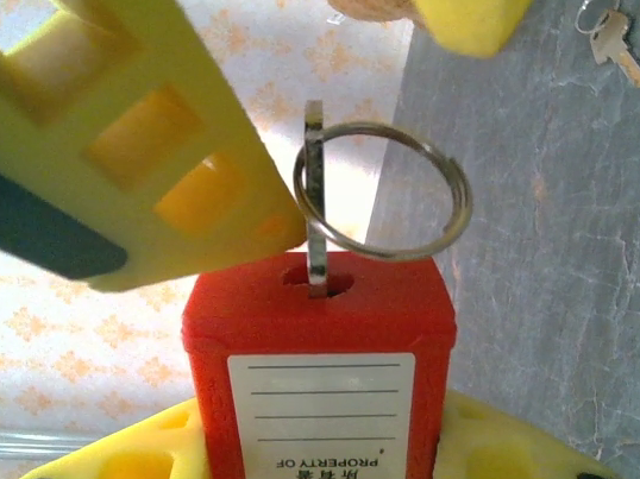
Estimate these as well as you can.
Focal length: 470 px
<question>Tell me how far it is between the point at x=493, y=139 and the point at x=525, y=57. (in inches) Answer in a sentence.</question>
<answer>As the crow flies, the point at x=493, y=139 to the point at x=525, y=57 is 2.3 in.</answer>
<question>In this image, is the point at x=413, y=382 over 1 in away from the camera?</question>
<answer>yes</answer>
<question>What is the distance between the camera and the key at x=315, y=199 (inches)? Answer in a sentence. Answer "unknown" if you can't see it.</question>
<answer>By my estimate, the key at x=315, y=199 is 2.5 in from the camera.</answer>
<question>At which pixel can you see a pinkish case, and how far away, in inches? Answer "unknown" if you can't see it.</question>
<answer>unknown</answer>
